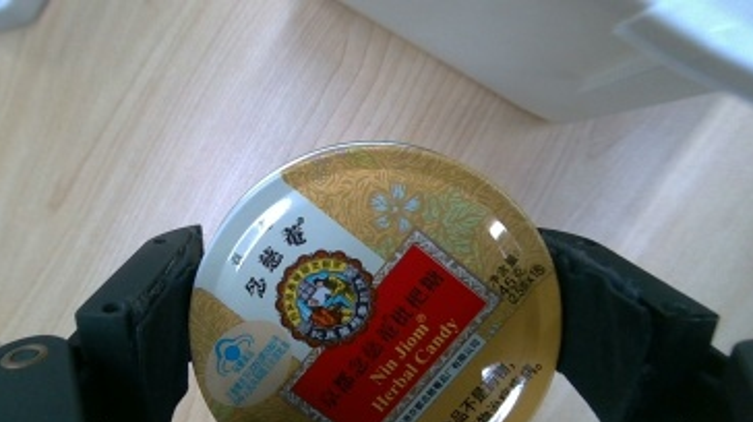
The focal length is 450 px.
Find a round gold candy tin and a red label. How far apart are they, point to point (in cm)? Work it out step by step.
Round gold candy tin: pixel (377, 309), depth ≈ 8.2 cm
Red label: pixel (354, 383), depth ≈ 8.4 cm
Difference across the image ≈ 1.5 cm
Depth difference = 8.4 - 8.2 = 0.2 cm
Distance = √(difference across the image² + depth difference²) = √(1.5² + 0.2²) = 1.5 cm
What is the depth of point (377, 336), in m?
0.083
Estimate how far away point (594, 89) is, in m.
0.152
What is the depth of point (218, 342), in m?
0.084
